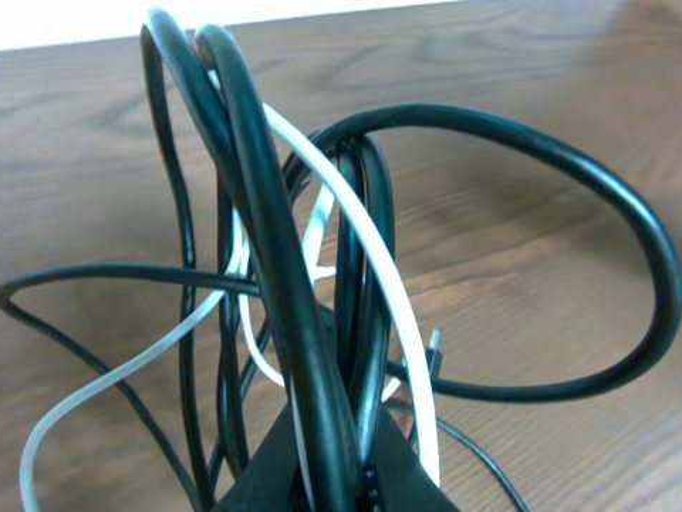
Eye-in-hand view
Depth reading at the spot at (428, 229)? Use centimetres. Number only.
38.2

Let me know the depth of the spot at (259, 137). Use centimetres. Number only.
6.2

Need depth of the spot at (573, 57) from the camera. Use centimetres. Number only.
60.1

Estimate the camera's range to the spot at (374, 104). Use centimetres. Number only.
44.9

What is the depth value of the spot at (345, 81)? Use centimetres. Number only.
45.7

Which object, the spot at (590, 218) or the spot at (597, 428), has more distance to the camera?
spot at (590, 218)

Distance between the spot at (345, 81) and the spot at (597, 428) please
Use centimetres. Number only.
36.7

